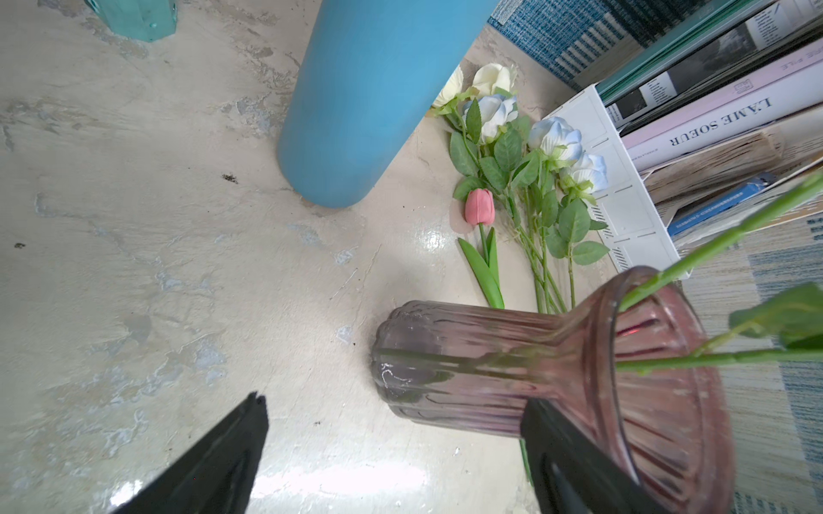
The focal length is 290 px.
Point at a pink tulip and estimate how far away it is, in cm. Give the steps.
Location: (479, 206)
Edge pixels: (478, 223), (481, 189)
Size in pixels = √((481 - 478)² + (223 - 189)²) = 34 px
Real size ≈ 4.0 cm
Depth = focal length · real size / size in pixels = 290 · 4.0 / 34 = 34.1 cm
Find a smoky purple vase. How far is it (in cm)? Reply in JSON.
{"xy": [513, 369], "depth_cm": 15.4}
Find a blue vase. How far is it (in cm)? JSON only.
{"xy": [356, 101], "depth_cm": 16.8}
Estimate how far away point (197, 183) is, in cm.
24.1
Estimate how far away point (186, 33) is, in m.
0.264
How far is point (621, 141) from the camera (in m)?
0.466
